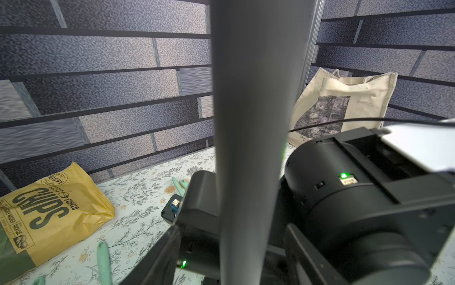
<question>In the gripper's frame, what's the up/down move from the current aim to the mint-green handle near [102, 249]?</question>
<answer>24.8 cm down in the tool frame.</answer>
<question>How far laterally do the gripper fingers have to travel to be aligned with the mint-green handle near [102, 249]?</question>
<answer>Looks like 26.5 cm to the left.</answer>
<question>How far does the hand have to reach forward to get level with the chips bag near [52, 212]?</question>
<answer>About 16.9 cm, forward only.</answer>
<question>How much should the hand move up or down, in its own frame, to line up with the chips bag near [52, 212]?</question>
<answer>It's 18.0 cm down in the gripper's frame.</answer>
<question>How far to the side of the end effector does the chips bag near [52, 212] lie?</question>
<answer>Probably 36.3 cm to the left.</answer>
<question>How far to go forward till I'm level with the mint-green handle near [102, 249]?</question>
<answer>Around 13.8 cm forward.</answer>
